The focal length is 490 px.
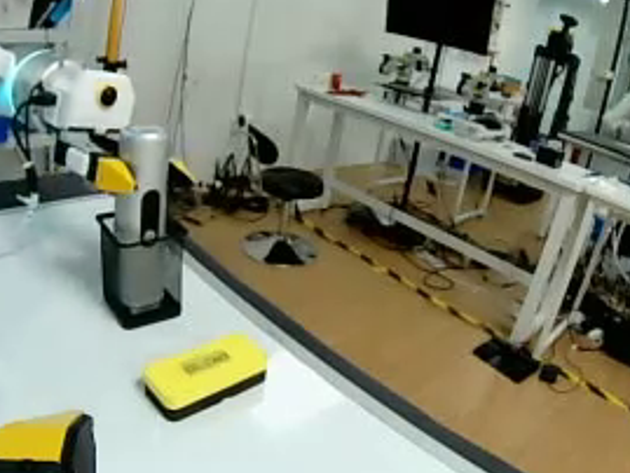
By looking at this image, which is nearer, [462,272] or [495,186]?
[462,272]

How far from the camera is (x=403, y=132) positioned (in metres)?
2.07

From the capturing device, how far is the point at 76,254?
59.0 centimetres

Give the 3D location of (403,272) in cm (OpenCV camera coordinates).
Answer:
(44.2, 18.3, 243.6)

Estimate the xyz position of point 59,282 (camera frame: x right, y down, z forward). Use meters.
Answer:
(-0.301, 0.056, 0.525)

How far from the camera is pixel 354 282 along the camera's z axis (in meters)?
2.28

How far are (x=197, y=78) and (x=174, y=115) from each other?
255mm

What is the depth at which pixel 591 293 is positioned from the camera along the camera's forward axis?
2.30 metres

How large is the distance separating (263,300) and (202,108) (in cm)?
246.7

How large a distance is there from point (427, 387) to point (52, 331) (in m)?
1.43

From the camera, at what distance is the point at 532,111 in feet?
12.54

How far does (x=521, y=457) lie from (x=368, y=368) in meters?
0.62

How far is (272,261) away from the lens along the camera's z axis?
93.04 inches

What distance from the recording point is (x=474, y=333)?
1.99 m

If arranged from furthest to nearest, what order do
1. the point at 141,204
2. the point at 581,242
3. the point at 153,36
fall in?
the point at 153,36 → the point at 581,242 → the point at 141,204

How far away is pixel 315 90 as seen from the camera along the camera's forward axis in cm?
255.0

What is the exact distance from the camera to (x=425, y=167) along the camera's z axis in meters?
4.14

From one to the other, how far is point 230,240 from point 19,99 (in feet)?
6.64

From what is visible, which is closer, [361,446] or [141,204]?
[361,446]

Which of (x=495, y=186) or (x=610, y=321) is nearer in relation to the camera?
(x=610, y=321)

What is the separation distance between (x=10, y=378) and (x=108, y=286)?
151 millimetres

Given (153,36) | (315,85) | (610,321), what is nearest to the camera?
(610,321)

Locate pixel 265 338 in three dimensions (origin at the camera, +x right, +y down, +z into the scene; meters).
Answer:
(-0.052, 0.105, 0.503)
